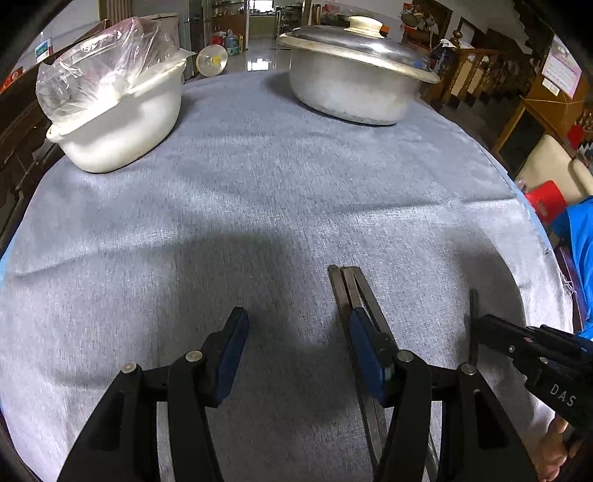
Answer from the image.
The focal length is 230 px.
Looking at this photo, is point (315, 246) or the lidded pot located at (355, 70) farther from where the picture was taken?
The lidded pot located at (355, 70).
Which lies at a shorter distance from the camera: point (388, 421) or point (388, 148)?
Point (388, 421).
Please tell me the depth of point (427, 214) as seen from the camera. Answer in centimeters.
Approx. 17.9 cm.
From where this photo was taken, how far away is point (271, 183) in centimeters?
Approx. 17.5 cm.
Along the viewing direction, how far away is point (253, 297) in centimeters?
Approx. 13.1 cm.
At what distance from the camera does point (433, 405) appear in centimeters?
Approx. 10.3 cm.
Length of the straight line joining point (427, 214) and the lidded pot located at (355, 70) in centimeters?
Approx. 16.6 cm.
